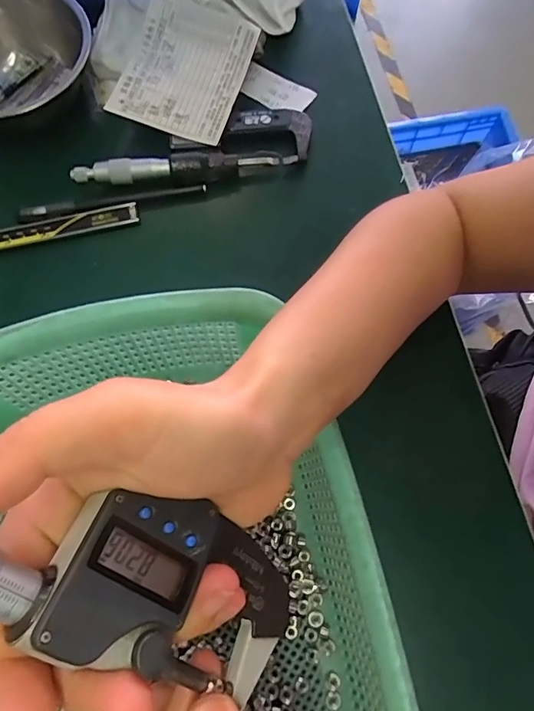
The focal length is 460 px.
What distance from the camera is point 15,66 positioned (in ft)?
1.22

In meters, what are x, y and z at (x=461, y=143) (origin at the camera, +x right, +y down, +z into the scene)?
(0.342, -0.373, 0.814)

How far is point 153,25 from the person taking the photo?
36.1cm

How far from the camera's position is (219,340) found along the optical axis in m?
0.28

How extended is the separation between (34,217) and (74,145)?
104 mm

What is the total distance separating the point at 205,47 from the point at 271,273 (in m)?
0.18

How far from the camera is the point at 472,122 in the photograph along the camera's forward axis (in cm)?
77.4

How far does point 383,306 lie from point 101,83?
31.6 cm

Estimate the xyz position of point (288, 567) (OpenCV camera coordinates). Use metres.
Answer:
(0.012, 0.126, 0.274)

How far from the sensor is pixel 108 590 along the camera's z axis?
0.13m

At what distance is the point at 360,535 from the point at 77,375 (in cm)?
19.2

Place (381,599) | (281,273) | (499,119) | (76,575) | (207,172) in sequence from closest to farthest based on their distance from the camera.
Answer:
(76,575) → (381,599) → (207,172) → (281,273) → (499,119)

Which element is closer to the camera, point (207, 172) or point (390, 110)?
point (207, 172)

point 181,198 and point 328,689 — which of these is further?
point 181,198

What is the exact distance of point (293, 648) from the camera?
0.871ft

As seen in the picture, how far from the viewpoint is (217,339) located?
282mm

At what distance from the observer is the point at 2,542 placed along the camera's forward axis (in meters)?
0.13

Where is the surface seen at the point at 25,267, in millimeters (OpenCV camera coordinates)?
(-180, -66, 346)

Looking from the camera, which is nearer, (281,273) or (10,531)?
(10,531)

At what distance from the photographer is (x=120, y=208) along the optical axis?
34.8 cm

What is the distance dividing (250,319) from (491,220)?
0.476ft

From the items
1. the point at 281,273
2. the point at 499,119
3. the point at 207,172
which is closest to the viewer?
the point at 207,172

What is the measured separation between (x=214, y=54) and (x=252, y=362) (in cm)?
30.3
